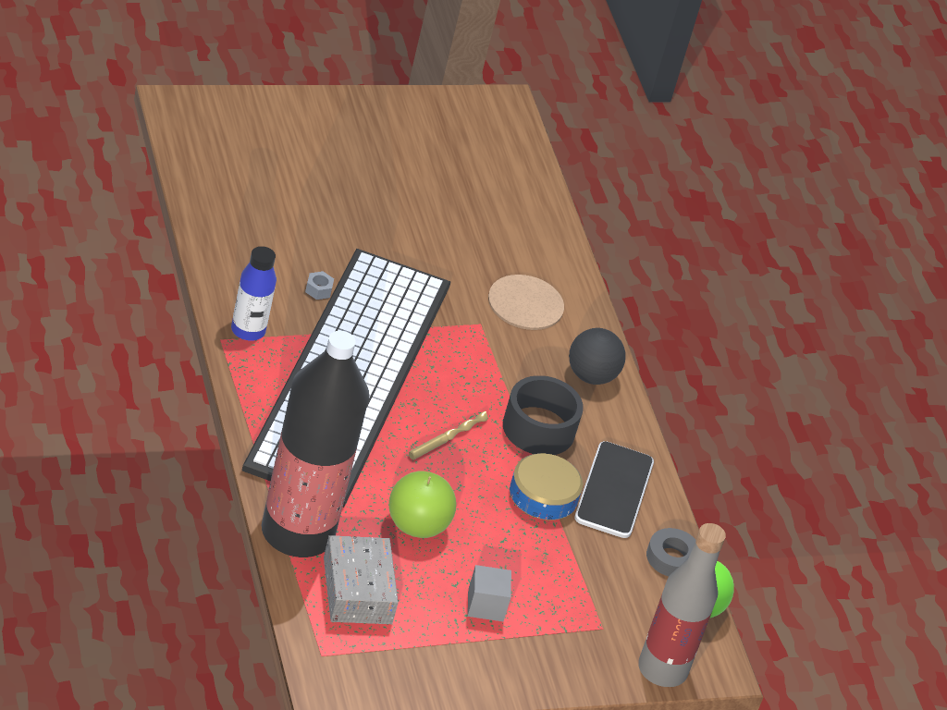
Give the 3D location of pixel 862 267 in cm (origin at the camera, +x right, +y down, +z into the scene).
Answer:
(68.3, -15.4, 539.0)

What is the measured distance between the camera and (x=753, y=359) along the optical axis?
5160 mm

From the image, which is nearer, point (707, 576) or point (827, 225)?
point (707, 576)

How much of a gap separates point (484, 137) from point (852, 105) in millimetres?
1690

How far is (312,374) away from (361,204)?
0.669 metres

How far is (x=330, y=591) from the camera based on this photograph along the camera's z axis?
351.6 centimetres

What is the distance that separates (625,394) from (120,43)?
185.8 cm

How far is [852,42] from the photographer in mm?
5872

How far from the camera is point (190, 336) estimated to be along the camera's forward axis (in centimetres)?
493.2

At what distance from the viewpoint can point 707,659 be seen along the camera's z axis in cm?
357.9

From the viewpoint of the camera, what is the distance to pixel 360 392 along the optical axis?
3423 millimetres

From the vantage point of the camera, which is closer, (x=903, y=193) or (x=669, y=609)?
(x=669, y=609)

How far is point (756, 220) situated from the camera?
17.806 ft

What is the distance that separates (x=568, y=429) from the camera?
3749 millimetres

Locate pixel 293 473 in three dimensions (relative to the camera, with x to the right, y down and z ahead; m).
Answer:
(-0.204, 0.135, 3.482)

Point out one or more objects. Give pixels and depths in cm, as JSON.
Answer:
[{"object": "bottle", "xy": [682, 612], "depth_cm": 344.9}]

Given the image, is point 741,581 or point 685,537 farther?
point 741,581

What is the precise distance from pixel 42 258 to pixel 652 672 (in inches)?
71.08
